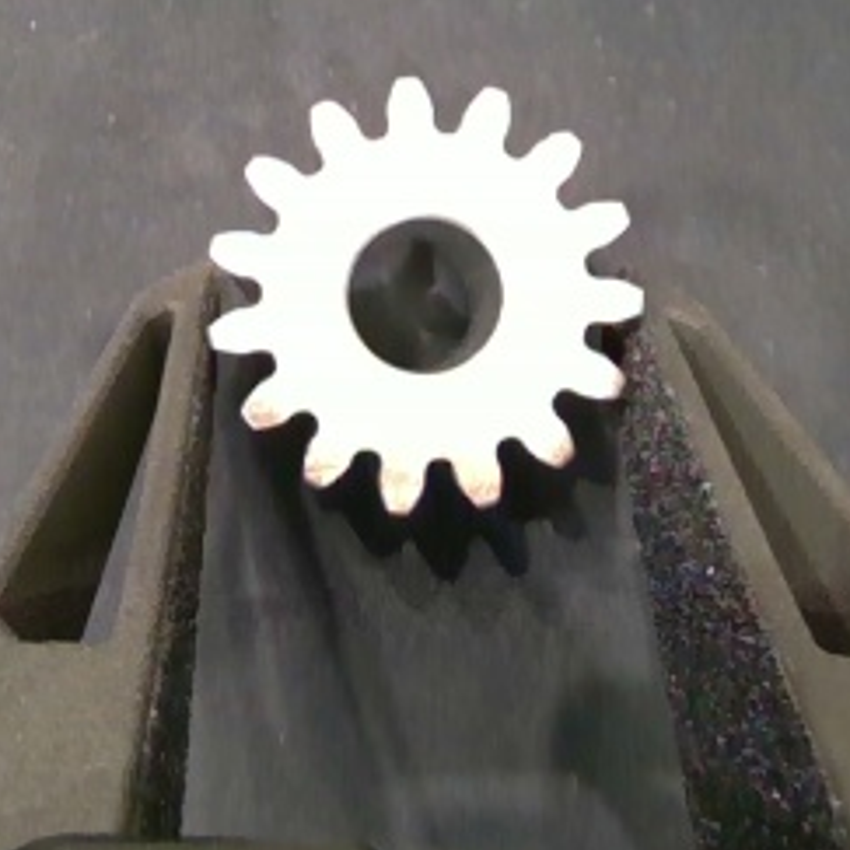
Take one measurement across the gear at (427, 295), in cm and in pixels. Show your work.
Real size ≈ 3.8 cm
Opposite edges: (260, 295), (641, 295)
Size in pixels = 641 − 260 = 381 px
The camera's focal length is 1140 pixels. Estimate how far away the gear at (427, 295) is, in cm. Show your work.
Depth = focal length × real size ÷ size in pixels = 1140 × 3.8 ÷ 381 = 11.4 cm
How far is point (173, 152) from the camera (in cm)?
13.8
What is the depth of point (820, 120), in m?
0.14
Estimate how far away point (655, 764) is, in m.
0.14
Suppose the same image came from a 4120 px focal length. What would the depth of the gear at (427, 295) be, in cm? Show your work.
Depth = focal length × real size ÷ size in pixels = 4120 × 3.8 ÷ 381 = 41.1 cm
